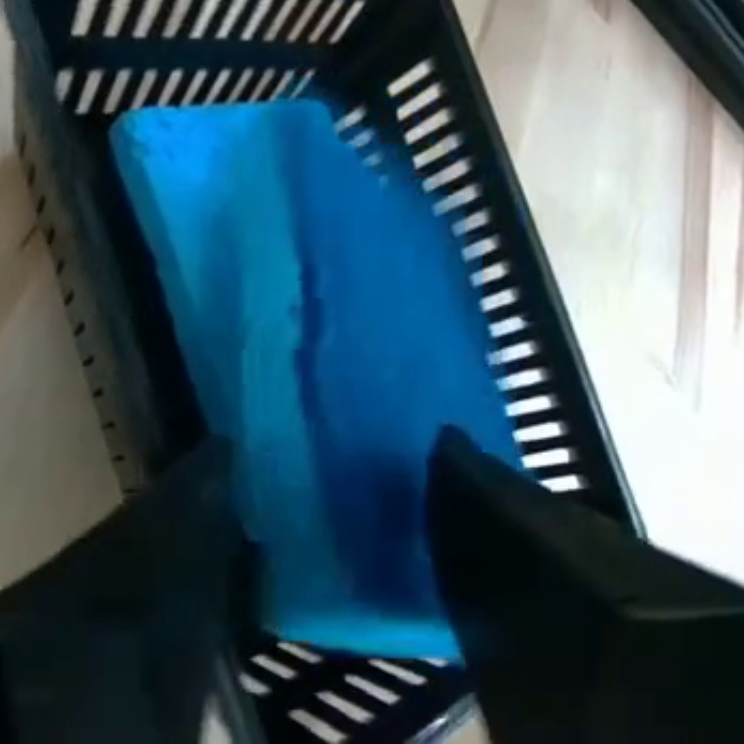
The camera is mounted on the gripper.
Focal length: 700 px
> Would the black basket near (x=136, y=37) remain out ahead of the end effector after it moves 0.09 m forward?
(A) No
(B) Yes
A
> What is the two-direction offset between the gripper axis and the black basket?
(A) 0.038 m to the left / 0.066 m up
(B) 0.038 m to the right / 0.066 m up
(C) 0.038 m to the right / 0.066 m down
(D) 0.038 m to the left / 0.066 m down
A
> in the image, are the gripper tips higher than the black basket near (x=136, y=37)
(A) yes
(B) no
B
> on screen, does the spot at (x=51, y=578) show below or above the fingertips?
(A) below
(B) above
A
